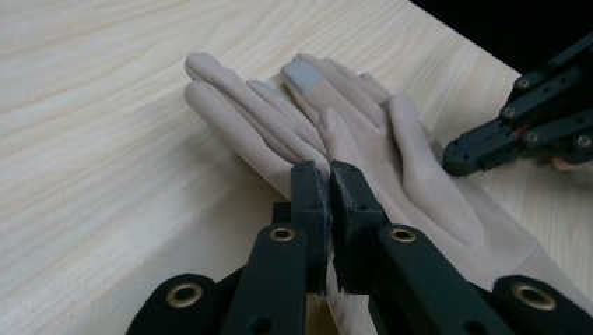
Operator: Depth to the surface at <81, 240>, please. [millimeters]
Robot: 128 mm
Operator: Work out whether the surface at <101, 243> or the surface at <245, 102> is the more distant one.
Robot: the surface at <245, 102>
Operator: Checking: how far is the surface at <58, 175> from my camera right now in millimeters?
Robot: 139 mm
